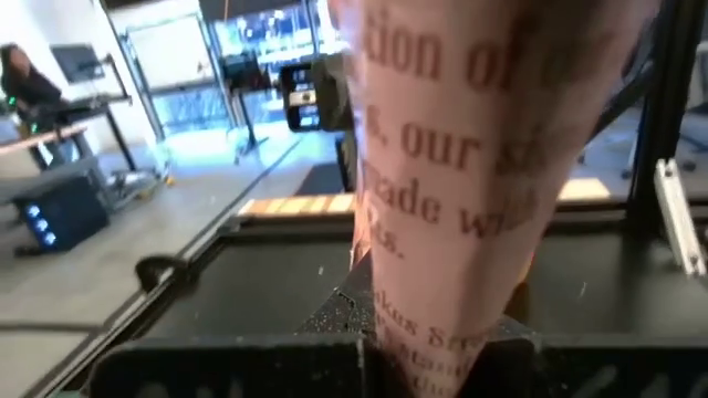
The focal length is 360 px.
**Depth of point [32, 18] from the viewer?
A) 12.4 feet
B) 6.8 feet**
A)

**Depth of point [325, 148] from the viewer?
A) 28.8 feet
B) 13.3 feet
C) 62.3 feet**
B)

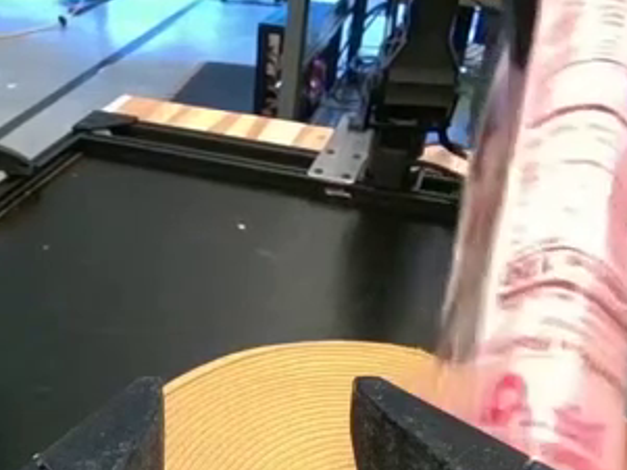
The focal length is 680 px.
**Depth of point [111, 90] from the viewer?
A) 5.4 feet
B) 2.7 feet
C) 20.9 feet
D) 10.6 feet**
D)

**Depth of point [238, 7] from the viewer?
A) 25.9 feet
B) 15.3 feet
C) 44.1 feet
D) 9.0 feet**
B)

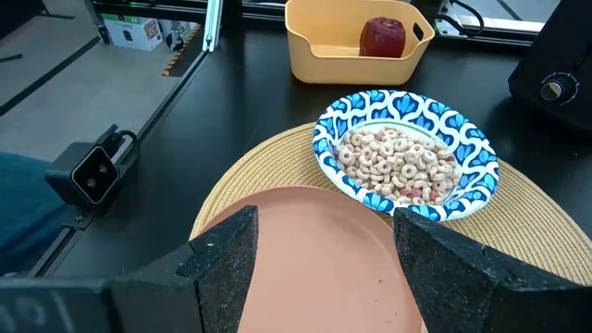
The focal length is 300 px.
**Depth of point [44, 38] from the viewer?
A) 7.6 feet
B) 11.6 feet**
A)

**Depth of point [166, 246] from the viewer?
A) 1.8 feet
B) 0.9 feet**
B)

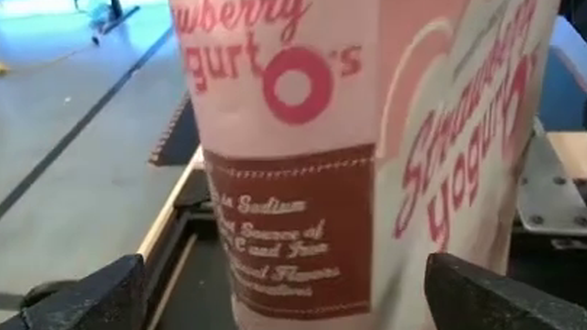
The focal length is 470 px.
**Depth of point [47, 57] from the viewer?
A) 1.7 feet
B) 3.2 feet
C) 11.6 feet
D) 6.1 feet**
C)

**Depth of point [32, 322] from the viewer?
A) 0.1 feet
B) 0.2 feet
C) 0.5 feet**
B)

